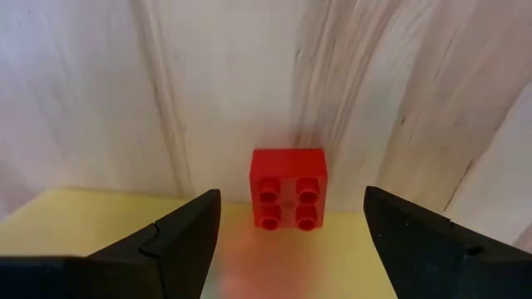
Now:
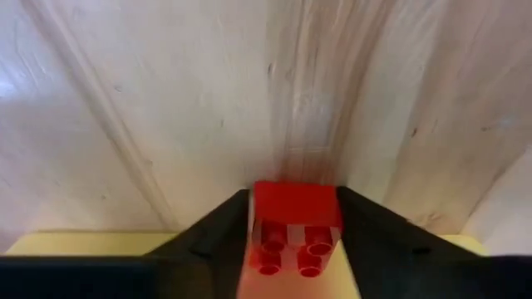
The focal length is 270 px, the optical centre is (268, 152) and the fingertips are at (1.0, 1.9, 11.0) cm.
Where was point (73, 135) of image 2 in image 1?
[127, 96]
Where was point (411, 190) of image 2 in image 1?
[398, 175]
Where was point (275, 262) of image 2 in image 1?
[274, 214]
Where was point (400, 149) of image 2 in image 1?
[391, 136]
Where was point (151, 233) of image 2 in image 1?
[164, 198]
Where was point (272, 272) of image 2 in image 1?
[273, 226]
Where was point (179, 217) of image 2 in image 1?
[195, 184]
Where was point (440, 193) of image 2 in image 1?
[421, 181]
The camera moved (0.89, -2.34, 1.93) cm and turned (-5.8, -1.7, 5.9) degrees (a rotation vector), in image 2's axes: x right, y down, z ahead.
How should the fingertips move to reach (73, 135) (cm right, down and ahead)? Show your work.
Same point in image 1: (127, 96)
Lens distortion: small
Without the rotation = (127, 96) rotated by (5.8, 1.7, -5.9) degrees = (127, 83)
Shift in x = 127 - 73 = 54 px
Pixels from centre = 127 - 268 = -141 px
Depth = (focal length * move right - pixels from centre * move ahead) / shift = (270 * 0.89 - (-141) * 1.93) / 54 = (240.3 - (-272.13)) / 54 = 512.43 / 54 = 9.5 cm
Right of the camera = (x - centre x) * depth / focal length = (73 - 268) * 9.5 / 270 = -6.9 cm
Down from the camera = (y - centre y) * depth / focal length = (135 - 152) * 9.5 / 270 = -0.6 cm
Offset = (right, down, depth) - fingertips = (-6.9, -0.6, 9.5) - (1.0, 1.9, 11.0) = (-7.9, -2.5, -1.5) cm
Would closing now pinch that exact spot? no
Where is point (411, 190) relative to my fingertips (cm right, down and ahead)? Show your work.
Same point in image 1: (398, 175)
Lens distortion: small
Without the rotation = (398, 175) rotated by (5.8, 1.7, -5.9) degrees = (408, 134)
Shift in y = 134 - 190 = -56 px
Pixels from centre = 134 - 152 = -18 px
Depth = (focal length * move down - pixels from centre * move ahead) / shift = (270 * (-2.34) - (-18) * 1.93) / (-56) = (-631.8 - (-34.74)) / (-56) = -597.06 / (-56) = 10.7 cm
Right of the camera = (x - centre x) * depth / focal length = (411 - 268) * 10.7 / 270 = 5.7 cm
Down from the camera = (y - centre y) * depth / focal length = (190 - 152) * 10.7 / 270 = 1.5 cm
Offset = (right, down, depth) - fingertips = (5.7, 1.5, 10.7) - (1.0, 1.9, 11.0) = (4.7, -0.4, -0.3) cm
Would closing now pinch that exact spot? maybe
